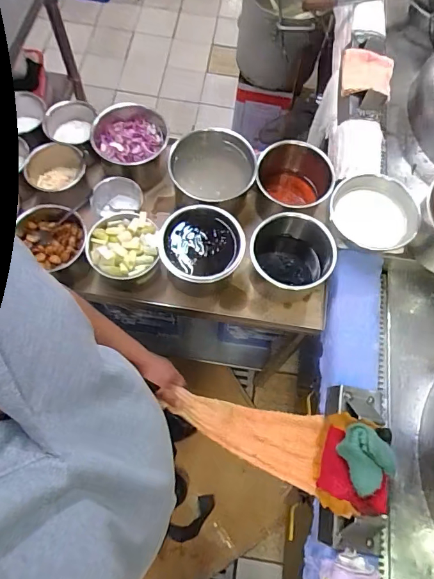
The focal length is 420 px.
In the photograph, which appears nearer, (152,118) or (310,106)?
(152,118)

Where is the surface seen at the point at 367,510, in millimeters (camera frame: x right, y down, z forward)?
(237, 349, 656)

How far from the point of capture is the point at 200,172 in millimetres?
904

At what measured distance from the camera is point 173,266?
741 millimetres

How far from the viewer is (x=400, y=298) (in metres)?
0.905

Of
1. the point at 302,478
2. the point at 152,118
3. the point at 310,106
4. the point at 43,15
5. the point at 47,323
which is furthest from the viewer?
the point at 43,15

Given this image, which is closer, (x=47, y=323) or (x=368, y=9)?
(x=47, y=323)

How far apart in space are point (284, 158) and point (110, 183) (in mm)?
377

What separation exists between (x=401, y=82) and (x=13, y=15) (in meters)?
1.118

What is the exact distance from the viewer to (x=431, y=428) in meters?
0.798

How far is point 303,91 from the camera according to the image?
1537mm

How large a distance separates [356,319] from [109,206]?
1.832ft

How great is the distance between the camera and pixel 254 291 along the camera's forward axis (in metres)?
0.847

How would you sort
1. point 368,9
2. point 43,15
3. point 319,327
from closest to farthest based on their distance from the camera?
point 319,327 < point 368,9 < point 43,15

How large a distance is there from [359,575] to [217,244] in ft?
1.866

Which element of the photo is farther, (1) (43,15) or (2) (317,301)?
(1) (43,15)

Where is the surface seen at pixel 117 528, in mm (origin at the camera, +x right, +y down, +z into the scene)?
(-76, 183, 318)

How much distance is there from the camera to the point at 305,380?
152.4 centimetres

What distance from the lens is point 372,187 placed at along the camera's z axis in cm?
84.3

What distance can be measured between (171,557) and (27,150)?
1240mm

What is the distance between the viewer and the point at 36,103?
3.055 ft

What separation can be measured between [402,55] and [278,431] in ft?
3.527

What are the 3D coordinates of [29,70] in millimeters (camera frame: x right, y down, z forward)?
(-616, -717, 1362)
